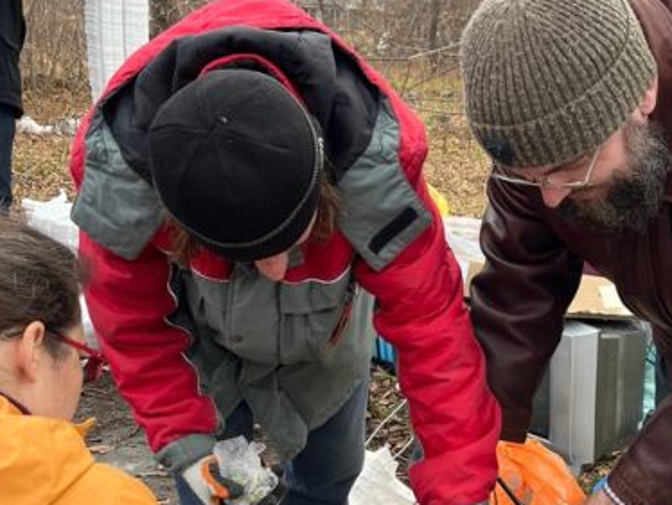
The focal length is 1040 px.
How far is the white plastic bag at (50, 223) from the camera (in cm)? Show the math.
Edge pixels: (63, 193), (63, 245)
Actual size ~ 25.5 cm
Size in pixels = 245 - 193 = 52 px
Depth = focal length * actual size / size in pixels = 1040 * 25.5 / 52 = 510.0 cm
